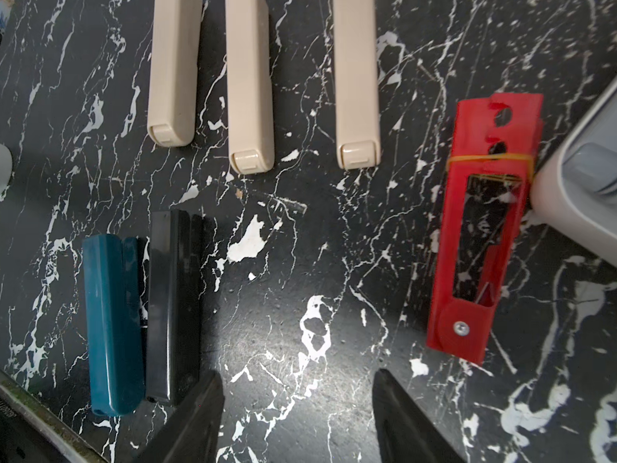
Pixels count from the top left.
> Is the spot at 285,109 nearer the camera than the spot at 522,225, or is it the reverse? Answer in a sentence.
In the depth comparison of the spot at 285,109 and the spot at 522,225, the closer one is the spot at 522,225.
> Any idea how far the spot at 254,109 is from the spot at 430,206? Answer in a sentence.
The Euclidean distance from the spot at 254,109 to the spot at 430,206 measures 138 millimeters.
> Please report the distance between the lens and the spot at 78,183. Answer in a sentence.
In camera coordinates, the spot at 78,183 has a depth of 275 millimeters.
